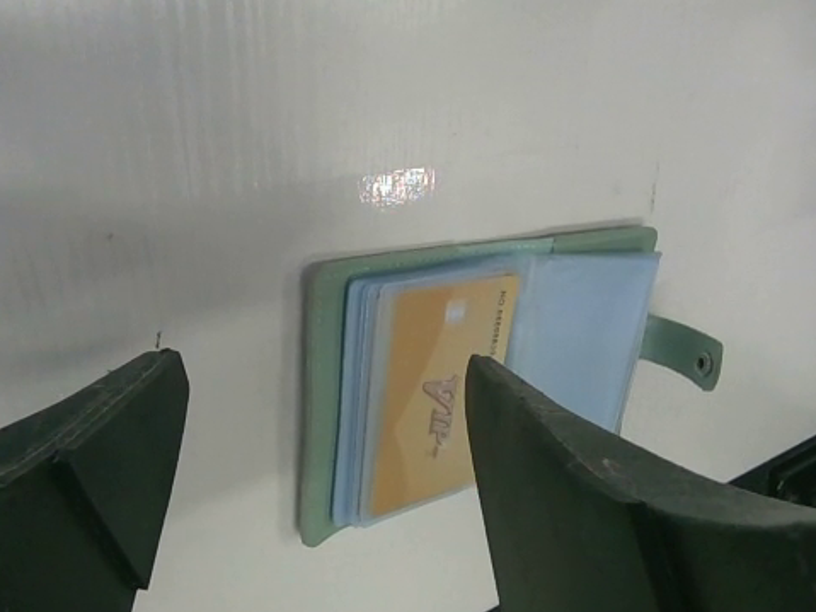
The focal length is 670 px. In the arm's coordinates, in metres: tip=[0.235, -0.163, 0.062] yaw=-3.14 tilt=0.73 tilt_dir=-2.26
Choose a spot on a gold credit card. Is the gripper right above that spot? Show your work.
Gold credit card: pixel (443, 324)
Spot straight below the gripper: (238, 289)
Offset right in the image ≈ 0.067 m
Offset up in the image ≈ -0.021 m
Image right, in the arm's axes = (cos(yaw), sin(yaw)) = (cos(-3.14), sin(-3.14)) = (-1.000, -0.002)
Image up, in the arm's axes = (-sin(yaw), cos(yaw)) = (0.002, -1.000)
Move = offset right * image right + offset up * image up = 0.067 * (-1.000, -0.002) + (-0.021) * (0.002, -1.000) = (-0.067, 0.021) m
Goal = tip + move = (0.235, -0.163) + (-0.067, 0.021) = (0.168, -0.142) m
Length of the move = sqrt((-0.067)^2 + 0.021^2) = 0.070 m
Lined up (within 0.02 m)? 0.070 >= 0.02, so no
